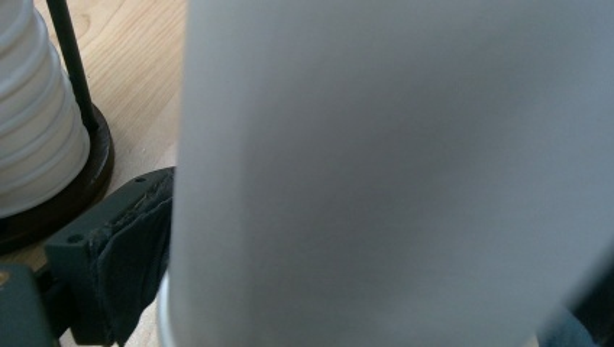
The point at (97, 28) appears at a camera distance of 23.7 cm.
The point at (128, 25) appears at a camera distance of 24.8 cm.
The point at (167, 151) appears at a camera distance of 18.9 cm.
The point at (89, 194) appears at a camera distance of 15.4 cm.
